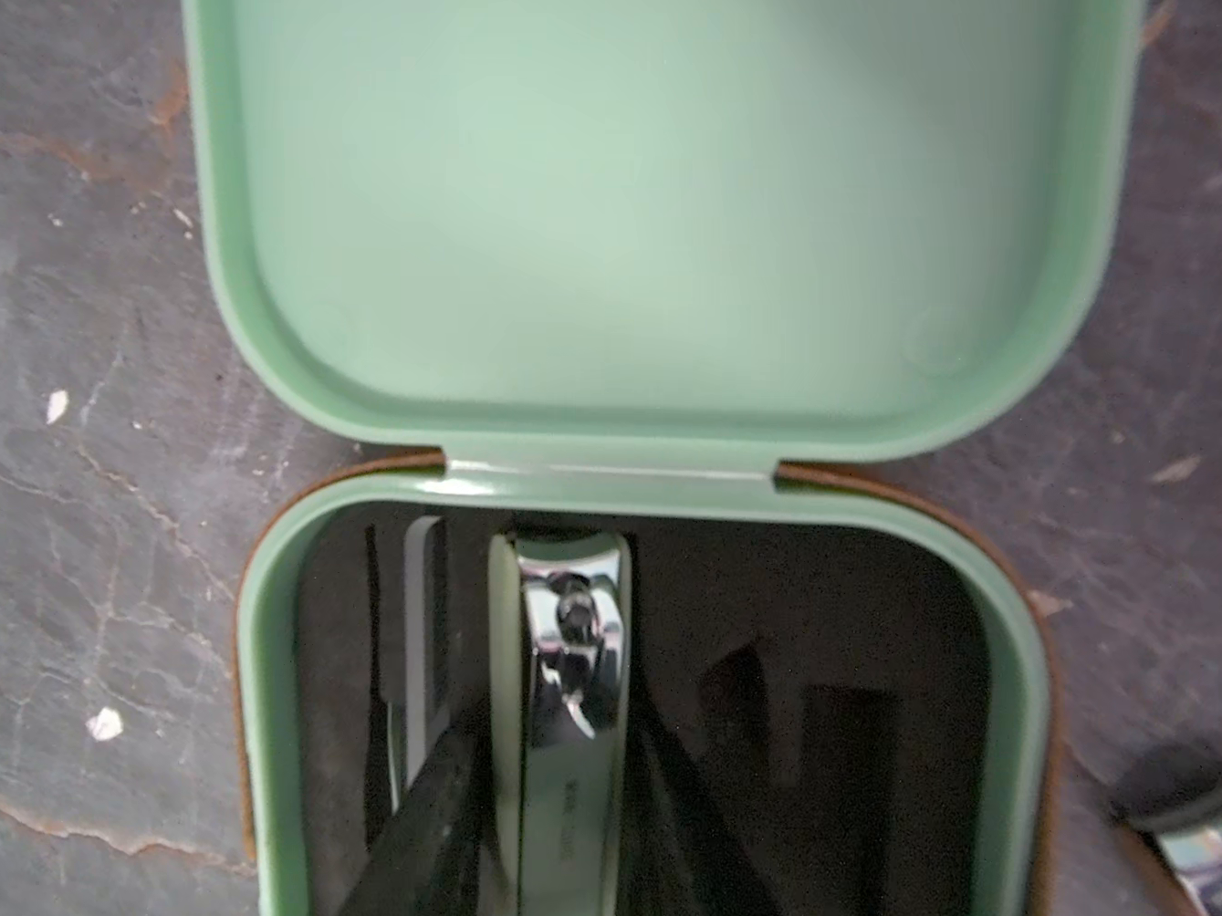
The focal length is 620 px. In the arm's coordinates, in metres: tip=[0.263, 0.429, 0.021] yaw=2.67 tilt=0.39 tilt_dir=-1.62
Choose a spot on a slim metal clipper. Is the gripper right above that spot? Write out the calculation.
Slim metal clipper: pixel (569, 796)
Spot straight below the gripper: (565, 778)
Error right in the image ≈ 0.002 m
Error up in the image ≈ 0.004 m
Image right, in the arm's axes = (cos(yaw), sin(yaw)) = (cos(2.67), sin(2.67)) = (-0.891, 0.454)
Image up, in the arm's axes = (-sin(yaw), cos(yaw)) = (-0.454, -0.891)
Move = error right × image right + error up × image up = 0.002 × (-0.891, 0.454) + 0.004 × (-0.454, -0.891) = (-0.004, -0.003) m
Goal = tip + move = (0.263, 0.429) + (-0.004, -0.003) = (0.259, 0.426) m
Distance to move = √((-0.004)² + (-0.003)²) = 0.005 m
Lined up (within 0.02 m)? 0.005 < 0.02, so yes
